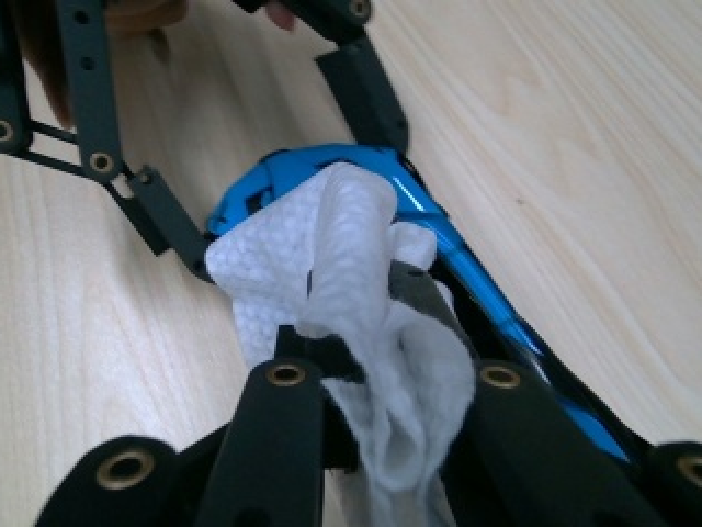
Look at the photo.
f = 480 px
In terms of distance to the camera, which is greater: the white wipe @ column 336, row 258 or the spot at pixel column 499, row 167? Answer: spot at pixel column 499, row 167
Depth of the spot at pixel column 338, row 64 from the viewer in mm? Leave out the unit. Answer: 151
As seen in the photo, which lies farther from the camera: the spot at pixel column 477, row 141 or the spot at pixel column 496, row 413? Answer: spot at pixel column 477, row 141
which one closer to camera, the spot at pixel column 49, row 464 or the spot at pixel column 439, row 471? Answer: spot at pixel column 439, row 471
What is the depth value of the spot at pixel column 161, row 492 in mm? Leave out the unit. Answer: 51
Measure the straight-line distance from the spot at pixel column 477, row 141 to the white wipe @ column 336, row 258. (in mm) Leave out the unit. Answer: 126
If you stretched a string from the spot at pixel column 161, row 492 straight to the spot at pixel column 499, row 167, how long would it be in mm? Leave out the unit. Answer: 164
